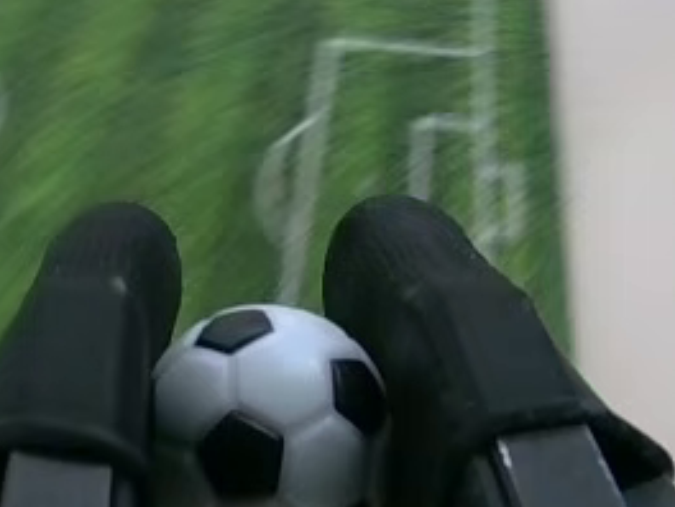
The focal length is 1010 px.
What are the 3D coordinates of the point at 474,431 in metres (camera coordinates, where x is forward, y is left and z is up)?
(0.068, -0.009, -0.011)

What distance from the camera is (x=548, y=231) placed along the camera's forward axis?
0.167m

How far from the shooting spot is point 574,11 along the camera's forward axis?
20.7 centimetres

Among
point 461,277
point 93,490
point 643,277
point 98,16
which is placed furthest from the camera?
point 98,16

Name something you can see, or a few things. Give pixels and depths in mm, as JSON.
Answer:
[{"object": "soccer ball", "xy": [264, 439], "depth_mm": 80}]

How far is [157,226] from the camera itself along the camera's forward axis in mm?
91

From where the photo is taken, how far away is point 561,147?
0.181m

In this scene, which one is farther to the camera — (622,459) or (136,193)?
(136,193)

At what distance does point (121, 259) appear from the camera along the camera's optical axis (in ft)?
0.264

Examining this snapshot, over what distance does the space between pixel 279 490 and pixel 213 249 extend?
0.087m

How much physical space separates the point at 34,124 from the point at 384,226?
0.114 m

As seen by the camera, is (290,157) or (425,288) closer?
(425,288)

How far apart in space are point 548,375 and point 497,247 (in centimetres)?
9.4

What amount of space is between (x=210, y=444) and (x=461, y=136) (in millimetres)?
111

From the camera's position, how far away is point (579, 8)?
0.208m

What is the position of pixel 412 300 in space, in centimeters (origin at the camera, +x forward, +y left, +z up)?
(7.9, -0.5, -0.4)

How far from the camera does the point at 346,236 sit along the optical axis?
9.7 cm

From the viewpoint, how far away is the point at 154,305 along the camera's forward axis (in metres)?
0.082
